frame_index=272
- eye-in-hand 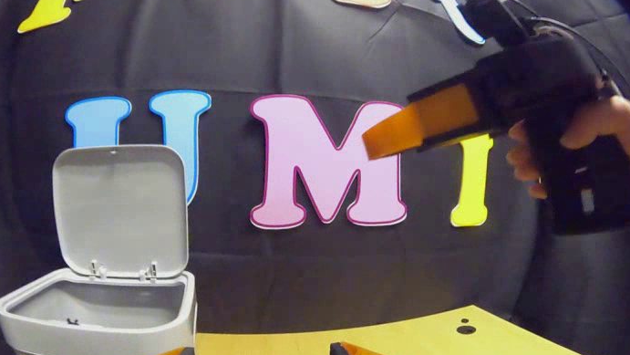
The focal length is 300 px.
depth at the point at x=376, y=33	66.9 cm.
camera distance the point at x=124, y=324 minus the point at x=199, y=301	-25.2 cm.
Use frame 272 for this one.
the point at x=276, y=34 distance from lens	59.4 cm.
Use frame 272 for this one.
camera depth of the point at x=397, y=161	66.0 cm.
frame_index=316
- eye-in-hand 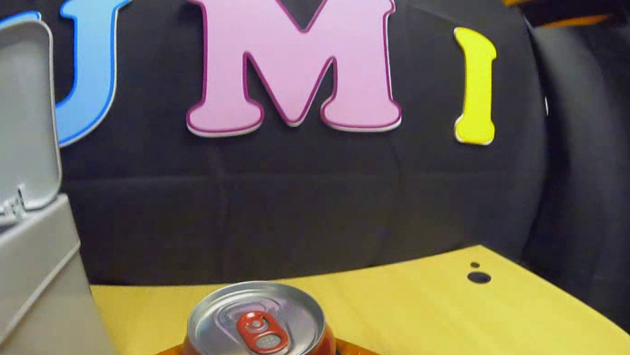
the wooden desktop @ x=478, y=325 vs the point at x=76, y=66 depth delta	8.6 cm.
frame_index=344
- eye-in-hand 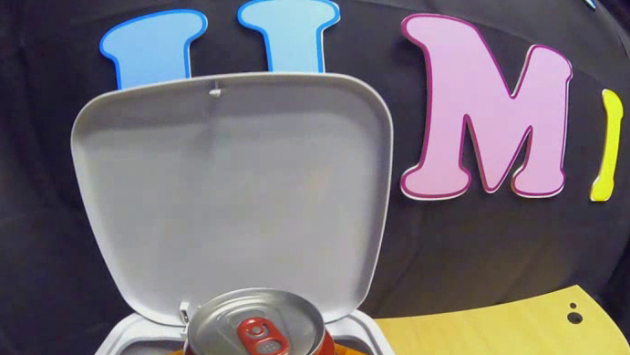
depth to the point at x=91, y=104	12.4 cm.
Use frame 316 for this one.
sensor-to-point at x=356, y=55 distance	44.8 cm.
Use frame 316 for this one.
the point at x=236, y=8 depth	36.8 cm.
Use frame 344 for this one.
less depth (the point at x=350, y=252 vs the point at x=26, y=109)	The point at x=350, y=252.
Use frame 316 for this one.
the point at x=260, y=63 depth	40.3 cm.
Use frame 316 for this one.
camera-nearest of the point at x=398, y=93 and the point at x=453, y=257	The point at x=398, y=93.
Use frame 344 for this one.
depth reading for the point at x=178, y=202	16.3 cm.
